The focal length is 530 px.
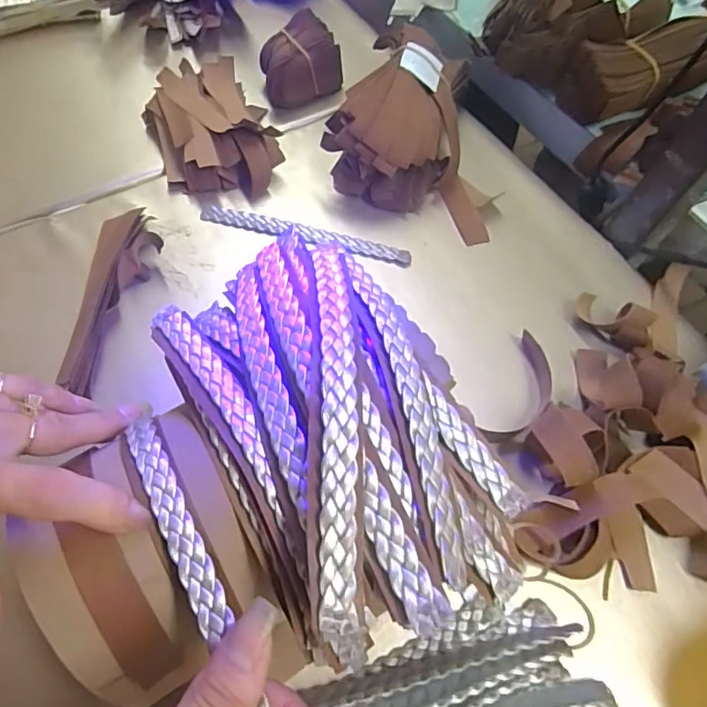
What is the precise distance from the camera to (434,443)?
21.9 centimetres

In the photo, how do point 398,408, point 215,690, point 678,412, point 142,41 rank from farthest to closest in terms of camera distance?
1. point 142,41
2. point 678,412
3. point 398,408
4. point 215,690

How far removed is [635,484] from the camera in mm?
331

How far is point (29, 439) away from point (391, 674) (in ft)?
0.683

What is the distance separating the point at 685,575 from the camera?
337 mm

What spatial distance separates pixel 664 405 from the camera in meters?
0.342

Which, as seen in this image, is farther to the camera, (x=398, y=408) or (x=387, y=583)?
(x=398, y=408)

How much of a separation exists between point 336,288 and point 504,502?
11.4cm

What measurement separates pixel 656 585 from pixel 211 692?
26.3 centimetres

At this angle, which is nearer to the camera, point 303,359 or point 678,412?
point 303,359

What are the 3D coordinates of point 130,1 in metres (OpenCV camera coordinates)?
(-0.254, -0.396, 0.536)

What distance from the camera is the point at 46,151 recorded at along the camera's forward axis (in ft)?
1.532

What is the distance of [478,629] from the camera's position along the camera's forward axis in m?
0.302

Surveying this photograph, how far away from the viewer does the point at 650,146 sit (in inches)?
16.93

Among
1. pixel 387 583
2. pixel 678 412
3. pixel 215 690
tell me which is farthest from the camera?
pixel 678 412

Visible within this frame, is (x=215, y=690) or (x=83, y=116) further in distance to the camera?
(x=83, y=116)

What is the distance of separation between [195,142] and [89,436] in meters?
0.285

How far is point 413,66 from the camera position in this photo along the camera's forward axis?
0.439 m

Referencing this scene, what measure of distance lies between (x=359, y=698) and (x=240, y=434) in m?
0.152

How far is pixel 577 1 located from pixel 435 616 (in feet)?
1.659

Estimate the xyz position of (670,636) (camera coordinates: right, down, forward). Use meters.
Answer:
(0.159, 0.147, 0.324)

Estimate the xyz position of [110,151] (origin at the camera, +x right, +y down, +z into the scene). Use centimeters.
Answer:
(-23.8, -19.7, 46.5)

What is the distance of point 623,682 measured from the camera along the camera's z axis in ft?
1.010
